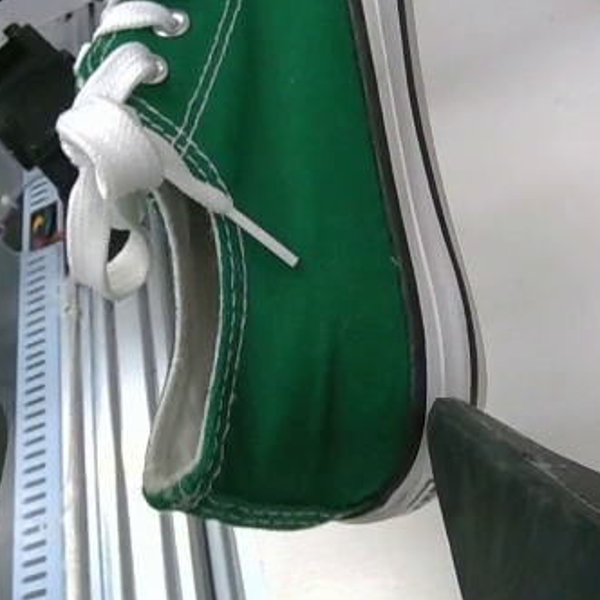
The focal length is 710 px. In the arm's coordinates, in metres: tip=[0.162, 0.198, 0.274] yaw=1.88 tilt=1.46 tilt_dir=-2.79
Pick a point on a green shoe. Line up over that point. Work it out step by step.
Green shoe: at (246, 69)
Spot straight below the gripper: (215, 416)
Gap right in the image ≈ 0.016 m
Gap up in the image ≈ 0.080 m
Image right, in the arm's axes = (cos(yaw), sin(yaw)) = (cos(1.88), sin(1.88)) = (-0.304, 0.953)
Image up, in the arm's axes = (-sin(yaw), cos(yaw)) = (-0.953, -0.304)
Move = gap right × image right + gap up × image up = 0.016 × (-0.304, 0.953) + 0.080 × (-0.953, -0.304) = (-0.081, -0.009) m
New position = tip + move = (0.162, 0.198) + (-0.081, -0.009) = (0.081, 0.189) m
Length of the move = √((-0.081)² + (-0.009)²) = 0.081 m
Lined up to begin with (within 0.02 m)? 0.081 ≥ 0.02, so no
